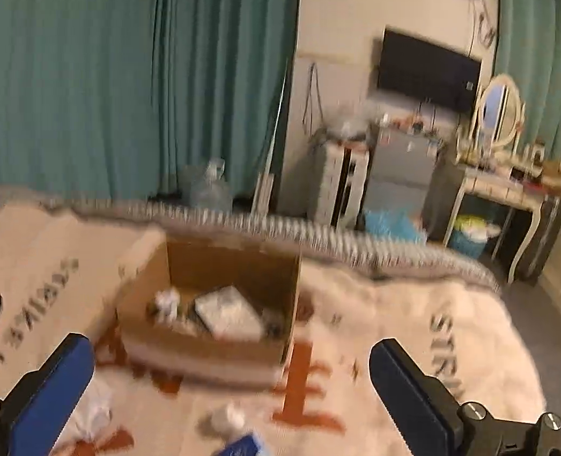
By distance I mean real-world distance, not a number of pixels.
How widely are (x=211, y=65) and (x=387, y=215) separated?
1.503 m

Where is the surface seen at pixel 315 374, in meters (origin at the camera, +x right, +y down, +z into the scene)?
(0.054, 0.208, 0.439)

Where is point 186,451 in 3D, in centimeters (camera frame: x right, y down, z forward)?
(-9.8, 25.6, 30.2)

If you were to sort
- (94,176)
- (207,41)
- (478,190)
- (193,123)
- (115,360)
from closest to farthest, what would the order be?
(115,360) → (94,176) → (478,190) → (207,41) → (193,123)

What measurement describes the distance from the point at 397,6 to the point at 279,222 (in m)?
1.908

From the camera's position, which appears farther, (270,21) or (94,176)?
(270,21)

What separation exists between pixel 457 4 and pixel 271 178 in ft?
6.223

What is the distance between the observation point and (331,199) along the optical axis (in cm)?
192.0

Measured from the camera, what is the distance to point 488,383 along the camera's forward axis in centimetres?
40.9

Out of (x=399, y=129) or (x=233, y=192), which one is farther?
(x=233, y=192)

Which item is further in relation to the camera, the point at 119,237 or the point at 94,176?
the point at 94,176

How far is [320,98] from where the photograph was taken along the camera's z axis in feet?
6.780

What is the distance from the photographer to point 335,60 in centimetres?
194.5

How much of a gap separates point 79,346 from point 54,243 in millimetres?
647

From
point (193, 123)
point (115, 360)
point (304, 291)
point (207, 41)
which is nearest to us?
point (115, 360)

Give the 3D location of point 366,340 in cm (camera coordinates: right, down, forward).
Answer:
(14.3, 17.9, 49.9)

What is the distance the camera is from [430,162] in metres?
1.804

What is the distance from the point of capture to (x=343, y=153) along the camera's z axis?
70.58 inches

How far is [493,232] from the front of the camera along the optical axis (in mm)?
2004

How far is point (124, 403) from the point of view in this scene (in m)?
0.349

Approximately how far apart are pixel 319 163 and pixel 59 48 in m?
1.529

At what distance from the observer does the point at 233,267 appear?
0.522m

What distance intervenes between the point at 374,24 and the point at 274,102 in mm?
887
